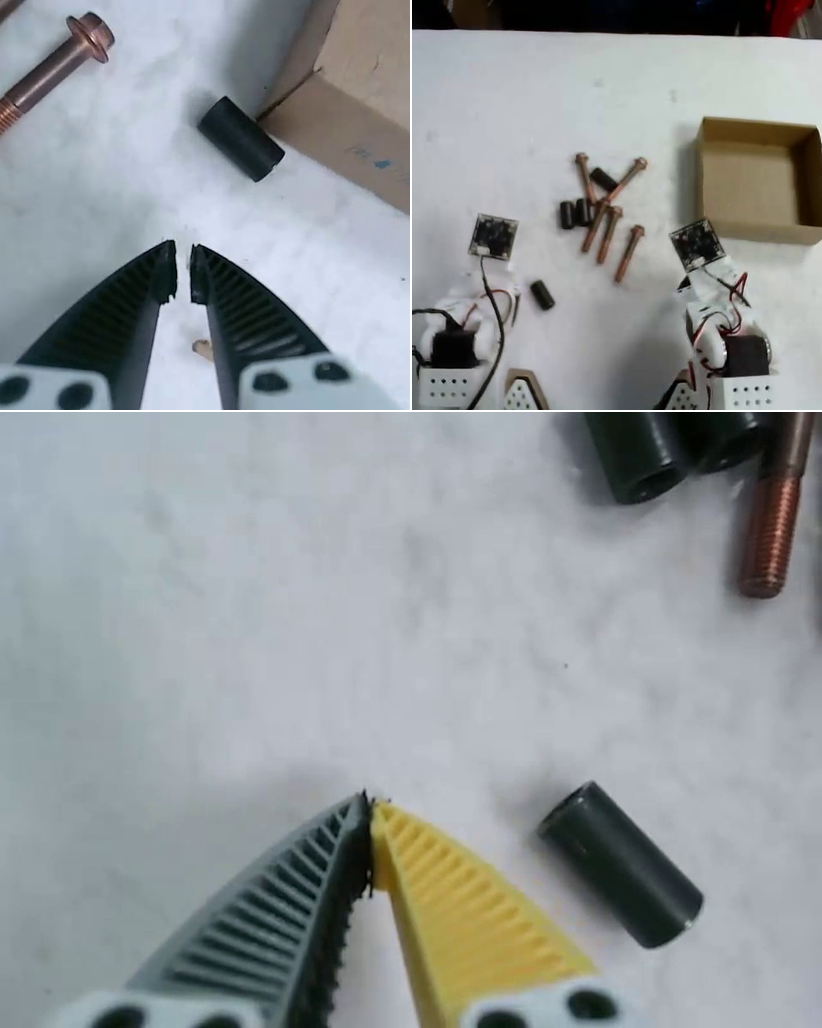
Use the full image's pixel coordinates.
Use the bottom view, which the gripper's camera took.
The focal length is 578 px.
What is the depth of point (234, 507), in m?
0.159
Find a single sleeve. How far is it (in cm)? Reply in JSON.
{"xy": [619, 863], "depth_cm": 12.3}
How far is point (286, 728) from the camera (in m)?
0.149
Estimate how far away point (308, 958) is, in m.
0.084
